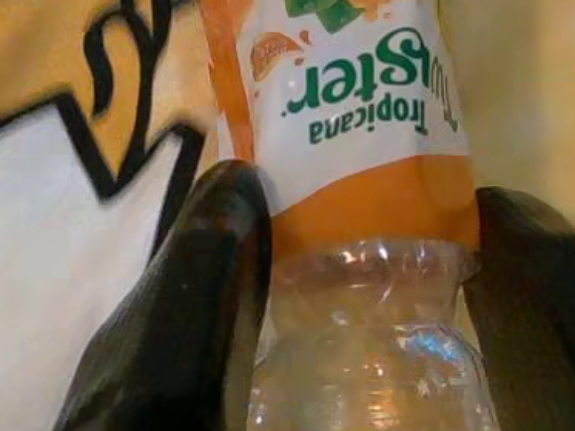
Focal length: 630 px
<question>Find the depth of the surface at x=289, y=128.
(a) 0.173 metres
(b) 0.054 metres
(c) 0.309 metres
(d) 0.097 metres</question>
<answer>(d)</answer>
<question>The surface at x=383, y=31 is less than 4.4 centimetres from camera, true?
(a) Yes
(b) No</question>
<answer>(b)</answer>
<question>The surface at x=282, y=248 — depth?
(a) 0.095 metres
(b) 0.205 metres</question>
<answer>(a)</answer>
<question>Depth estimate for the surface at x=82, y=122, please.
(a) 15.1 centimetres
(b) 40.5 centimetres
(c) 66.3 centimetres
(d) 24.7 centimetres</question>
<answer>(a)</answer>
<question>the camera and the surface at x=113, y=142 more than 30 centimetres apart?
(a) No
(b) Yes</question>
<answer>(a)</answer>
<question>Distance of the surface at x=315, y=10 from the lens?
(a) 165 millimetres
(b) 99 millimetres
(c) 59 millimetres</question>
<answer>(b)</answer>
